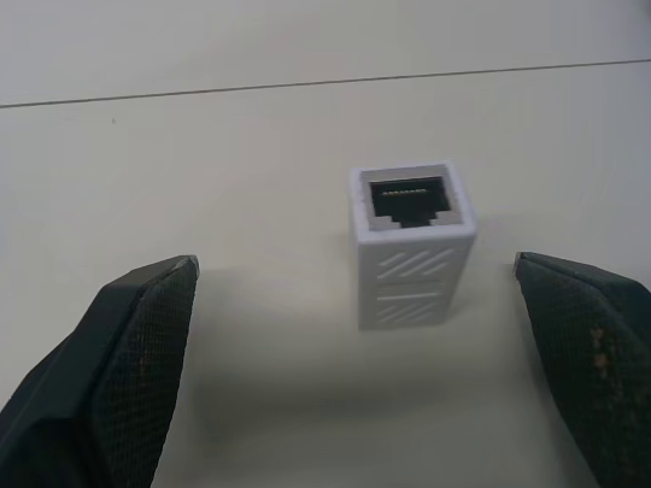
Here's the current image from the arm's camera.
### The white coupler near <412, 244>: how wide?
0.8 inches

